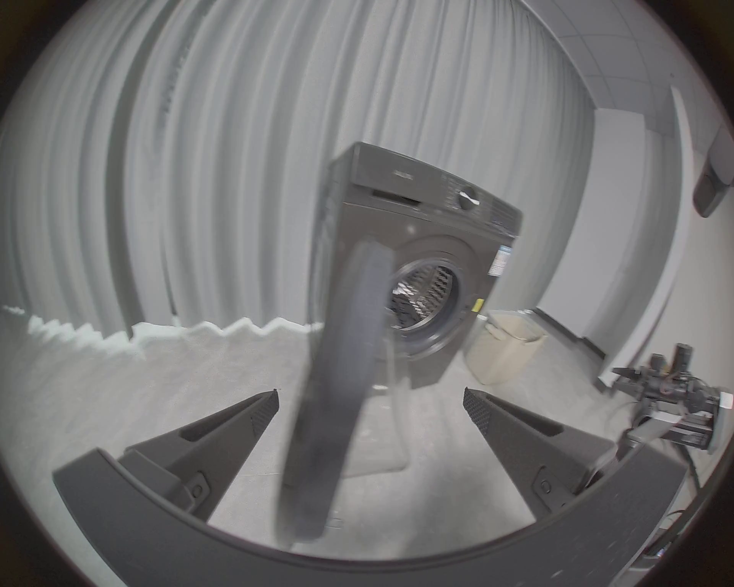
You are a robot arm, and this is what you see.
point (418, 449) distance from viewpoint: 612 millimetres
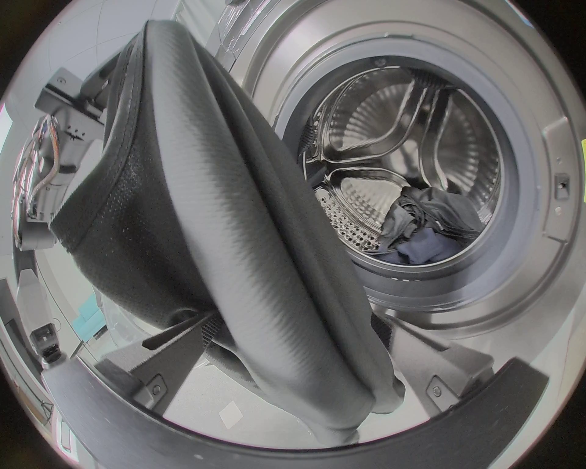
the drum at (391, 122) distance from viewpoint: 285 millimetres
